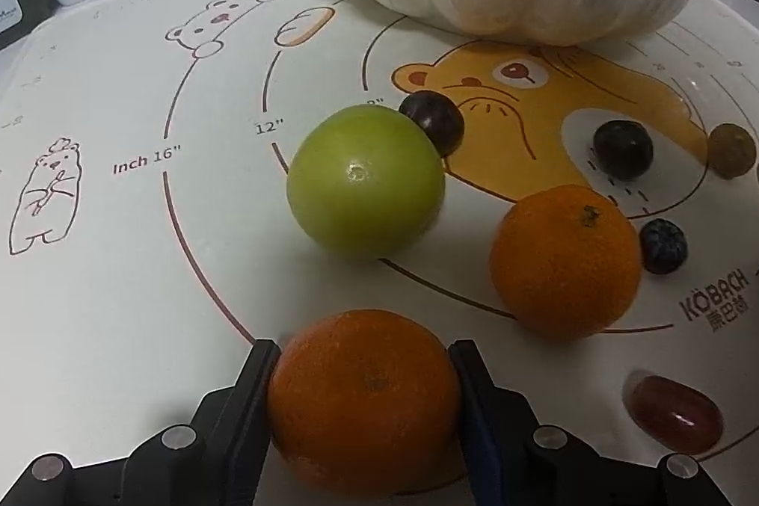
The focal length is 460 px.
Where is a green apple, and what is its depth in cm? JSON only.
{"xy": [366, 176], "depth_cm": 12.4}
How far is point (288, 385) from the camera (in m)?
0.091
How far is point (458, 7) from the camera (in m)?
0.199
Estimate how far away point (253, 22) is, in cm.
26.8
